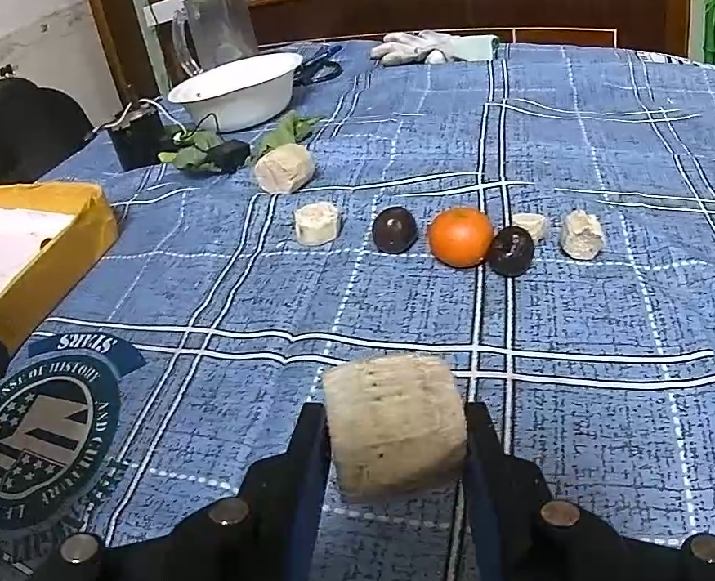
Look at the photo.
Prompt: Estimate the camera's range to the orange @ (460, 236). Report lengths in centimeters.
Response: 26.0 cm

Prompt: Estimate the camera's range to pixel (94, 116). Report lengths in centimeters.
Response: 146.7 cm

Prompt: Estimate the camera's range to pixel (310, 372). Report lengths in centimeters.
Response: 22.9 cm

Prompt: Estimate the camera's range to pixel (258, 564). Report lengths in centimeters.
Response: 6.8 cm

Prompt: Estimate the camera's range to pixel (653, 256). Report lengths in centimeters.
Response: 24.5 cm

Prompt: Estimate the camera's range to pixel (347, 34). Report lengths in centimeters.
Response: 94.5 cm

